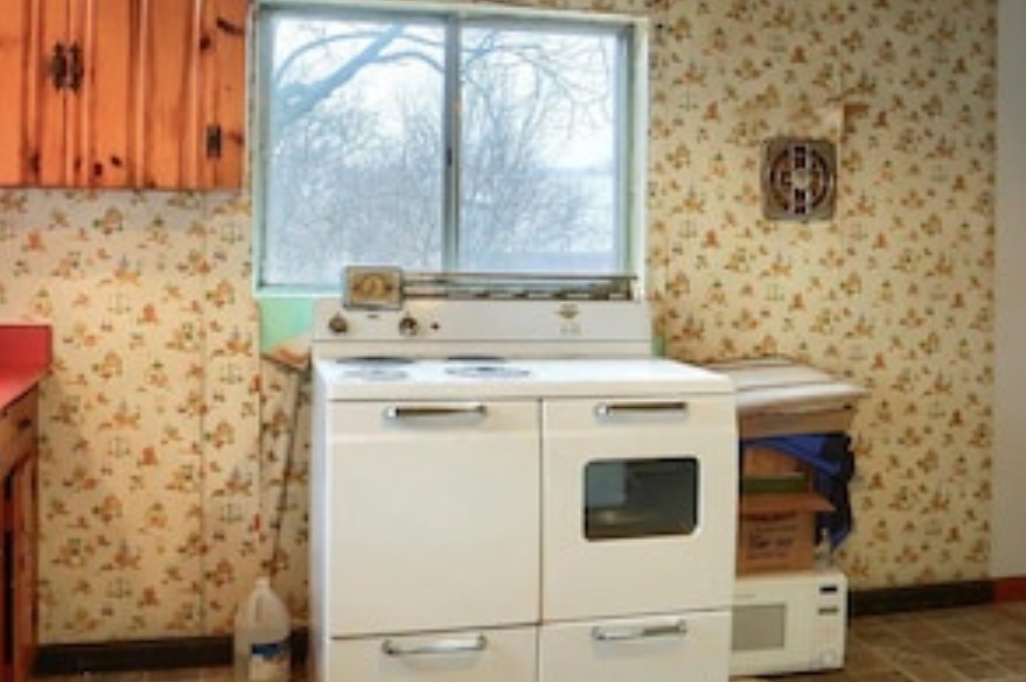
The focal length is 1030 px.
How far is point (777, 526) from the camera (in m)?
3.06
